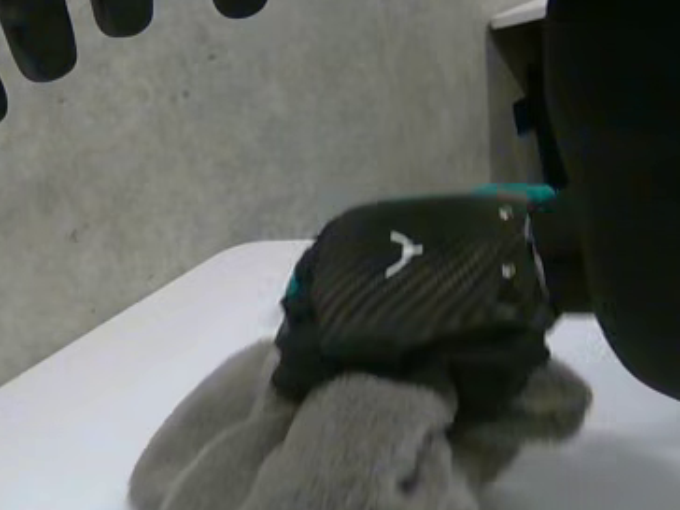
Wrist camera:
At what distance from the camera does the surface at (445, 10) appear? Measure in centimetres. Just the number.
154.2
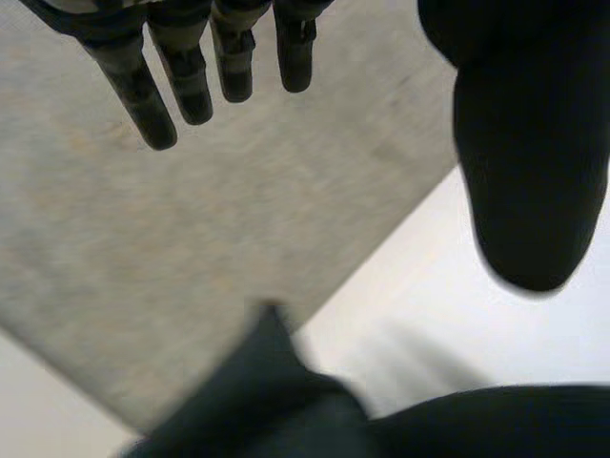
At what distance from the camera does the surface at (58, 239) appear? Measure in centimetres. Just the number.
53.7
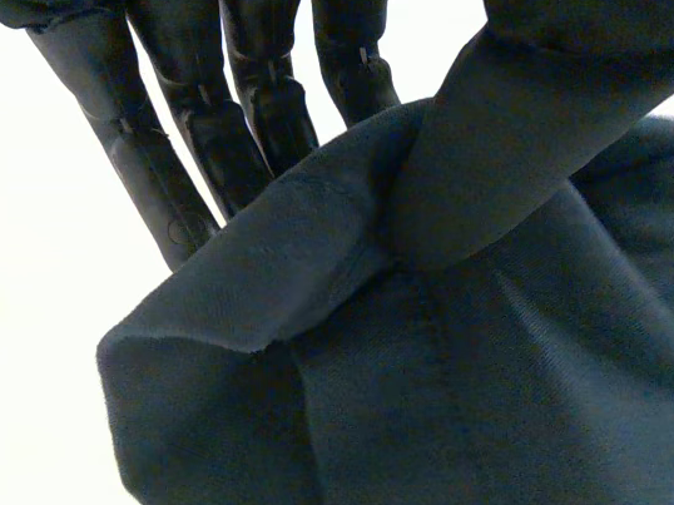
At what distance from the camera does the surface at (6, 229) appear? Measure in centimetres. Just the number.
50.9
